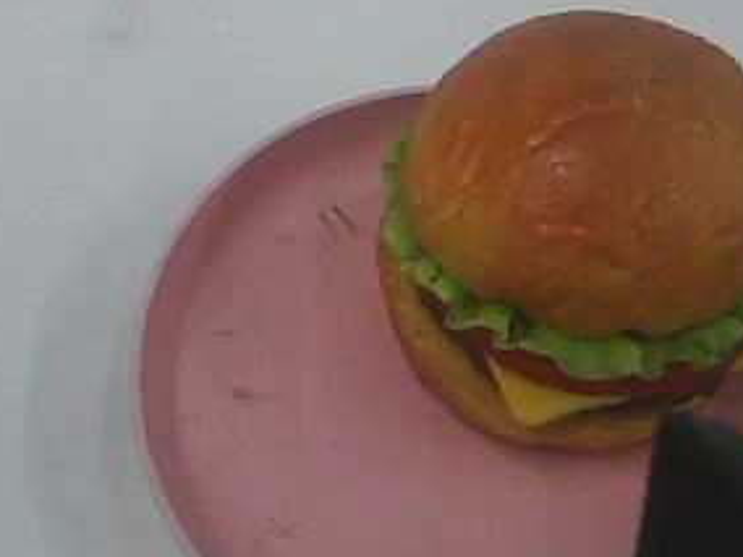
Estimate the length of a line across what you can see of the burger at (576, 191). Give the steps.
True size ≈ 12.1 cm
Edge pixels: (539, 17), (631, 444)
Apparent size = √((631 − 539)² + (444 − 17)²) = 437 px
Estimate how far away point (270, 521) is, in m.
0.370
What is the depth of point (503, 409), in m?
0.360
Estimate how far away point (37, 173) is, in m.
0.459
